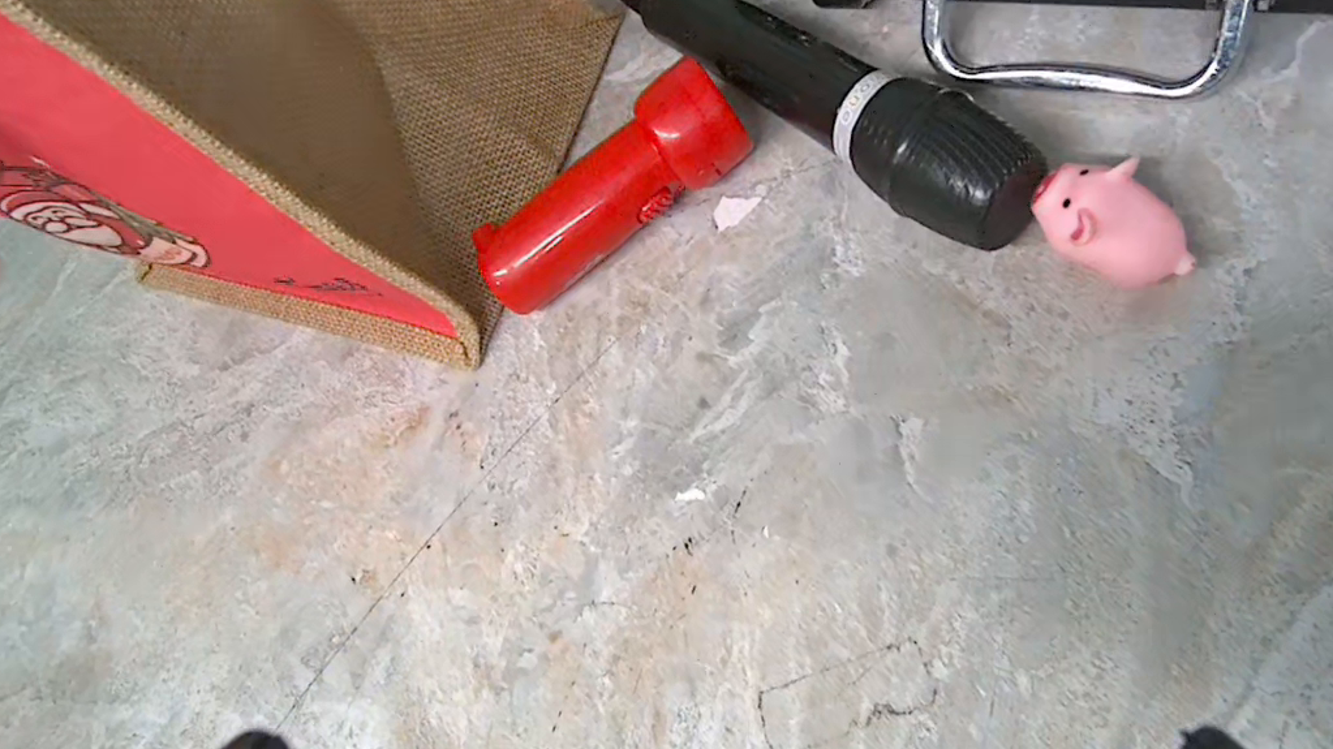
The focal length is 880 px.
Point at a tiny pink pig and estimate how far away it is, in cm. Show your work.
Location: (1105, 222)
Endpoints: (1069, 166), (1150, 284)
Apparent size = sqrt((1150 - 1069)**2 + (284 - 166)**2) = 143 px
Real size ~ 4.3 cm
Depth = focal length * real size / apparent size = 880 * 4.3 / 143 = 26.5 cm
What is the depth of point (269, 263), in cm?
35.2
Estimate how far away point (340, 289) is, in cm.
37.4
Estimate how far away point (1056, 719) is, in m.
0.249
